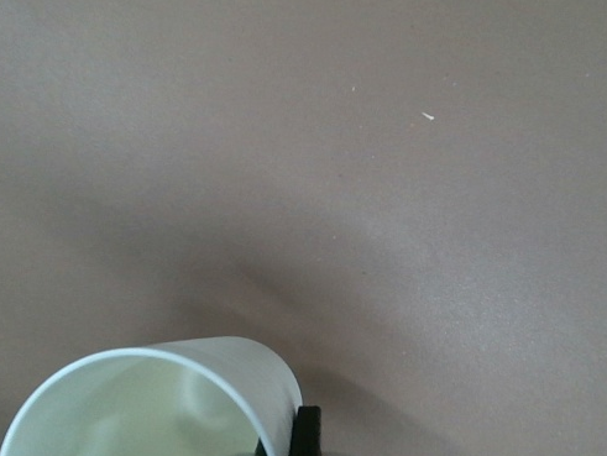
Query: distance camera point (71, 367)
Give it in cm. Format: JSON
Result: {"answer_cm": 13.2}
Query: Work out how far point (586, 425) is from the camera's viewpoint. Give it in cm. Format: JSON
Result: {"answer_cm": 21.1}
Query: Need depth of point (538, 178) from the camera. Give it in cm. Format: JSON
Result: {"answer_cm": 22.6}
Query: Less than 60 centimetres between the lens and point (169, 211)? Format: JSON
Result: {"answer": true}
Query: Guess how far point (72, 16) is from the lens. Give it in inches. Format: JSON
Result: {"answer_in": 10.3}
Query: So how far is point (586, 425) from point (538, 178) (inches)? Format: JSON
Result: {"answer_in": 4.7}
